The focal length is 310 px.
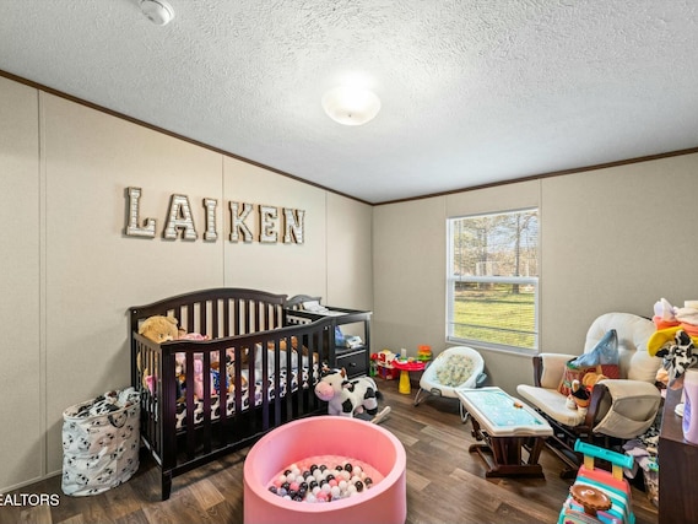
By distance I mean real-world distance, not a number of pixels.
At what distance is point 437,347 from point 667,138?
8.79 feet

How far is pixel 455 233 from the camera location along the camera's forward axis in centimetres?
375

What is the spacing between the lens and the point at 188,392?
6.26 ft

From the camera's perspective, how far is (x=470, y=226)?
3630 mm

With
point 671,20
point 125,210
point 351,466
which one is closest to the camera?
point 671,20

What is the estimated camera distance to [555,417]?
2.19 meters

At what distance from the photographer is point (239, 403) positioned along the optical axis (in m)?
2.15

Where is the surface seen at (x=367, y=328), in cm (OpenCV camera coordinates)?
(17, 65, 309)

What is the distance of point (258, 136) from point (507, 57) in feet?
5.91

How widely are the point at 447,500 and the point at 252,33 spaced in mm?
2680

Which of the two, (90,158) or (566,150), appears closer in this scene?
(90,158)

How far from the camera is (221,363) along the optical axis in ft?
6.66

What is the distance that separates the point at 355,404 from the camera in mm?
2563

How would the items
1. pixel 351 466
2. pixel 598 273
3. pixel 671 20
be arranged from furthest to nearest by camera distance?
pixel 598 273 > pixel 351 466 > pixel 671 20

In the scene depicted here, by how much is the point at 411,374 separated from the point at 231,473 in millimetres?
2297

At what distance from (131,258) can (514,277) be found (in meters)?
3.47

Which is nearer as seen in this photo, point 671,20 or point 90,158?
point 671,20

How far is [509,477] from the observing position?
2044 mm

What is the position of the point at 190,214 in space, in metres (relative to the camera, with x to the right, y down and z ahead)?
(-1.33, -0.40, 2.59)

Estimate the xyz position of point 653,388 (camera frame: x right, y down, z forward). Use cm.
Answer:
(189, 79, 202)

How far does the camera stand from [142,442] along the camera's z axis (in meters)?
2.20

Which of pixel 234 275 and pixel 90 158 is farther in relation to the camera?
pixel 234 275

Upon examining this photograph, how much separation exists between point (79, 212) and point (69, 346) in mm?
898
